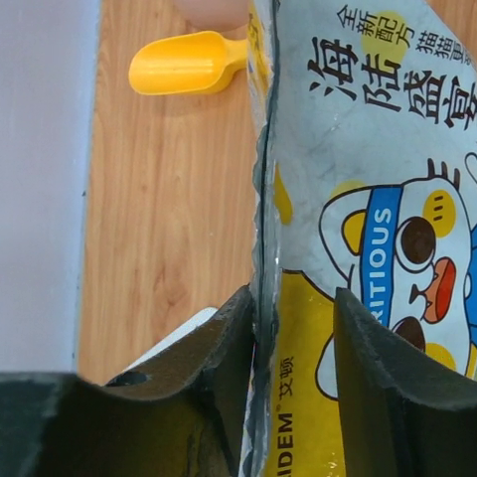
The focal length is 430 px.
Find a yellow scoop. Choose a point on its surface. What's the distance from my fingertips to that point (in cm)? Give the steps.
Where the fingertips would meet: pixel (294, 293), depth ≈ 14.9 cm
Yellow scoop: pixel (187, 64), depth ≈ 43.5 cm
Forward = object depth − fingertip depth = 43.5 − 14.9 = 28.6 cm
Right of the fingertips ≈ -11.2 cm
Down from the fingertips ≈ -19.9 cm
Distance = √(forward² + right² + down²) = √(28.6² + (-11.2)² + (-19.9)²) = 36.6 cm
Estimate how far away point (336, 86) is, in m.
0.177
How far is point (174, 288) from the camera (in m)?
0.508
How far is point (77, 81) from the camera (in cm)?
55.1
